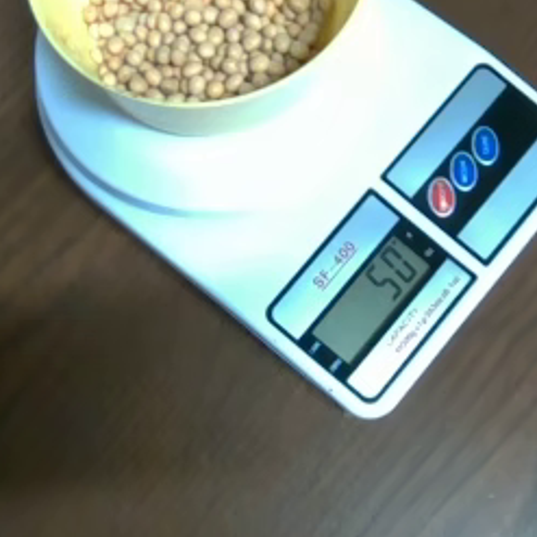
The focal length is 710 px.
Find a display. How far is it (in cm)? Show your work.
Pixel: (394, 272)
Edges: (332, 348), (412, 251)
Size in pixels = √((412 - 332)² + (348 - 251)²) = 126 px
Physical size ≈ 5.0 cm
Distance = focal length · physical size / size in pixels = 710 · 5.0 / 126 = 28.2 cm
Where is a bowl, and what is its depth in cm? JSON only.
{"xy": [233, 109], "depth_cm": 23.6}
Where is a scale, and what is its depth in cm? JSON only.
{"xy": [346, 218], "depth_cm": 27.9}
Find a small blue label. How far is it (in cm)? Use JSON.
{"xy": [485, 140], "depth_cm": 28.6}
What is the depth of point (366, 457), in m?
0.281
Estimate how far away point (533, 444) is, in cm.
27.9
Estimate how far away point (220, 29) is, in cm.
26.5
